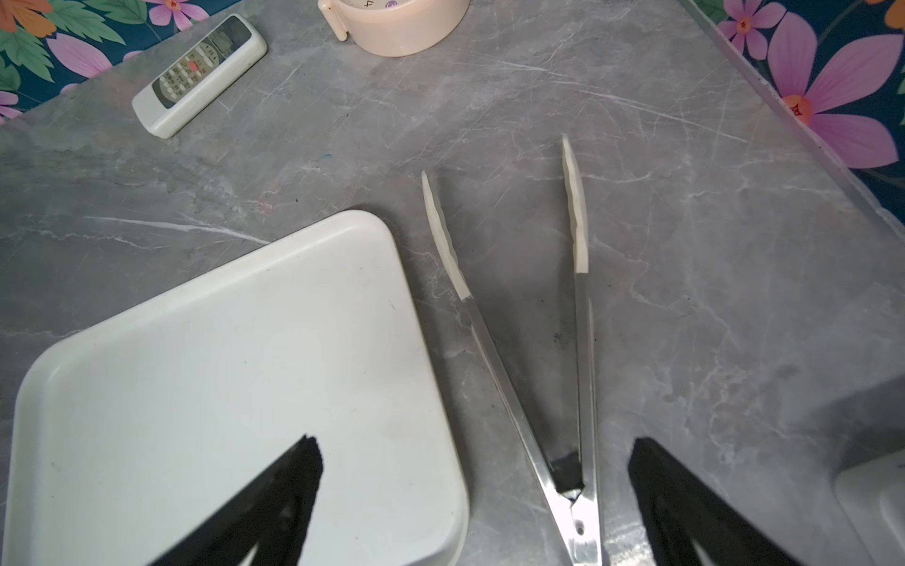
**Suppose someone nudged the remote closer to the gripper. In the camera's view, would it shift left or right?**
right

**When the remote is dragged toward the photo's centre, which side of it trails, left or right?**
left

